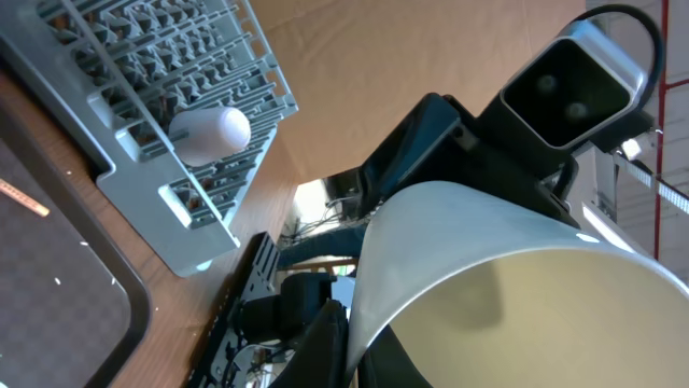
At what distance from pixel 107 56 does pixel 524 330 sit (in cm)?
37.9

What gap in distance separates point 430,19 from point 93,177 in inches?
28.66

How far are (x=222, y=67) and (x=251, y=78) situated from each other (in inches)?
2.47

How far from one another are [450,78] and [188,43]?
583mm

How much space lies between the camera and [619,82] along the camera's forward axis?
5.59 inches

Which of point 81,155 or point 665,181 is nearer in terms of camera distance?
point 81,155

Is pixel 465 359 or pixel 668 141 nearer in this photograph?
pixel 465 359

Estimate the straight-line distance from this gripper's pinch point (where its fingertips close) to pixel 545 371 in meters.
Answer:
0.073

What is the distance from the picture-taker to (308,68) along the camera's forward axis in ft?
2.826

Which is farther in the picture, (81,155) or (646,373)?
(81,155)

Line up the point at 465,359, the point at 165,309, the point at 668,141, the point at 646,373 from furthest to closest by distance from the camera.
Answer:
the point at 668,141
the point at 165,309
the point at 465,359
the point at 646,373

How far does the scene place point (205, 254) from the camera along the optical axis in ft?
1.420

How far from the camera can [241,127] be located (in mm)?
450

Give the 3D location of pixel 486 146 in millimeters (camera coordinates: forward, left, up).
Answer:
(194, -77, 27)

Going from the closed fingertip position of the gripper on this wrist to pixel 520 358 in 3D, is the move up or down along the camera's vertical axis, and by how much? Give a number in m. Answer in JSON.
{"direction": "down", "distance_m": 0.023}

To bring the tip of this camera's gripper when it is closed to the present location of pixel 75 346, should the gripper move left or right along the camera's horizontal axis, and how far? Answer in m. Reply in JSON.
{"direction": "left", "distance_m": 0.242}

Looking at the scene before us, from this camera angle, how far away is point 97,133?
0.344 m

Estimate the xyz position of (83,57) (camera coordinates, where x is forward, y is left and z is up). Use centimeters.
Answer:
(31.6, 24.1, 12.5)

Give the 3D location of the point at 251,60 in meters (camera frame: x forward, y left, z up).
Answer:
(0.744, 0.205, 0.285)

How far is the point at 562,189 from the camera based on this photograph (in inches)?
7.85

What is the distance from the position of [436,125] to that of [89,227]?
0.362 metres

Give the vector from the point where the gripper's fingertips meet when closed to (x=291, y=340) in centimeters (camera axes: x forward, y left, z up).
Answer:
(36.3, 7.3, -15.7)

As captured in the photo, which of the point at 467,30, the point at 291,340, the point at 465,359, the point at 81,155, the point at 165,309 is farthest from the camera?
the point at 467,30

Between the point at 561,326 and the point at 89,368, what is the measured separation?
0.385 m

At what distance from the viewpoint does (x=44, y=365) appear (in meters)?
0.284

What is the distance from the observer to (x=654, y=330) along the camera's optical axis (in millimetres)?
91

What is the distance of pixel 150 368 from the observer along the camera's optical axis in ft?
1.237
